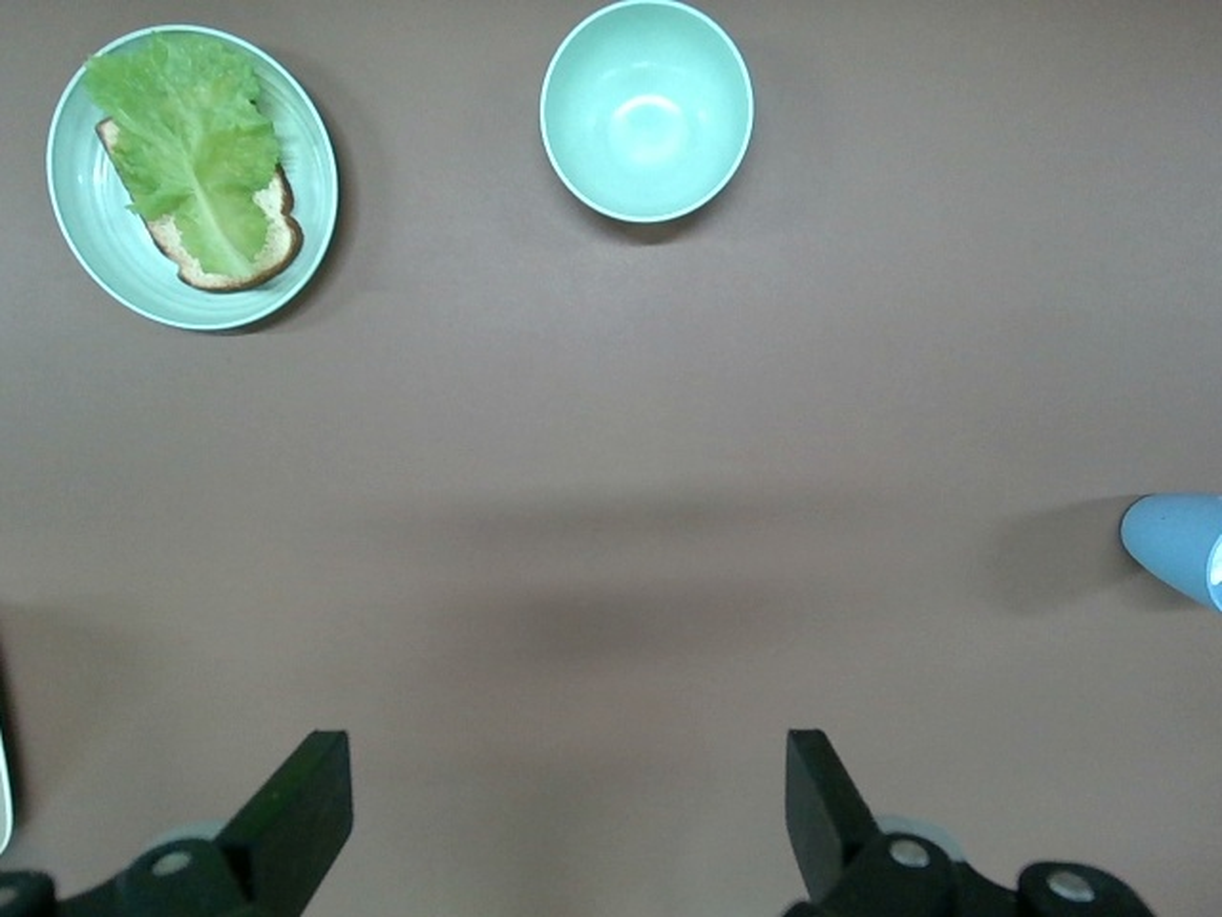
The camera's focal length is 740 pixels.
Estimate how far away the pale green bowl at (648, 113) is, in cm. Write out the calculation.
Physical size: about 13.8 cm
Opposite edges: (539, 112), (755, 112)
Apparent size = 755 - 539 = 216 px
Distance = focal length * physical size / apparent size = 740 * 13.8 / 216 = 47.3 cm
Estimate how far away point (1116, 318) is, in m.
0.531
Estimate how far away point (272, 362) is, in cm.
54.6
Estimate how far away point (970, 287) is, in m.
0.529
